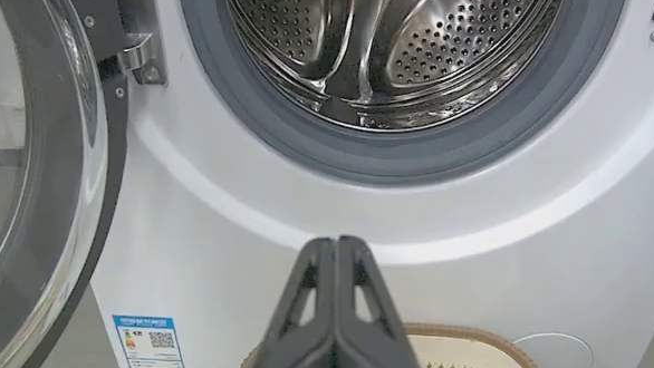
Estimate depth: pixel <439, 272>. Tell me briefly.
Looking through the camera, pixel <439, 272> is about 53.3 centimetres away.
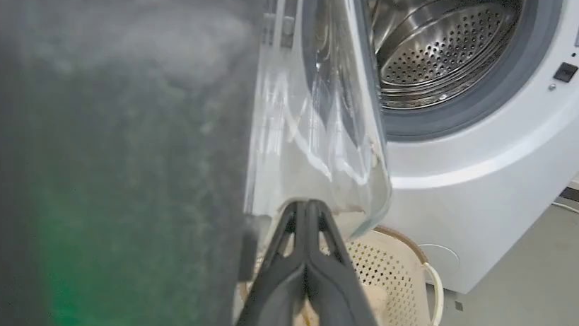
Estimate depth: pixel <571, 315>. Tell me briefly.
Looking through the camera, pixel <571, 315> is about 69.3 centimetres away.
